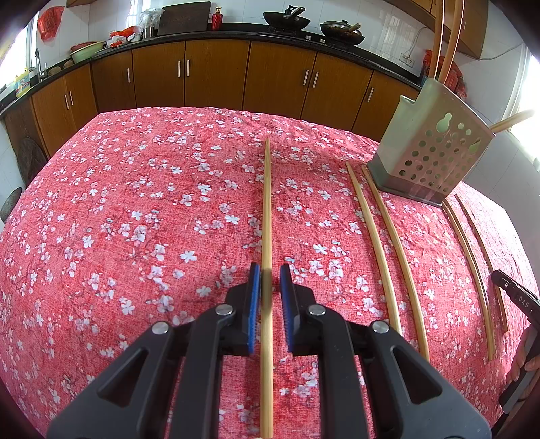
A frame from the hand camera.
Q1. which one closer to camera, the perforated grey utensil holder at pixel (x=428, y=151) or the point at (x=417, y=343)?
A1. The point at (x=417, y=343)

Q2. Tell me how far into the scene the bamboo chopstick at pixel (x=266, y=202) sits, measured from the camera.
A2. About 16.7 centimetres

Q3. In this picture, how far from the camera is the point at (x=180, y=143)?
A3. About 21.1 centimetres

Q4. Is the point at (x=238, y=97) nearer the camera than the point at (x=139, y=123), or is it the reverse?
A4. The point at (x=139, y=123)

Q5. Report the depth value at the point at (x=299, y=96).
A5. About 111.6 centimetres

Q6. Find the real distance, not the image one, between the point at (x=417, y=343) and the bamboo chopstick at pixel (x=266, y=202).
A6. About 17.0 centimetres

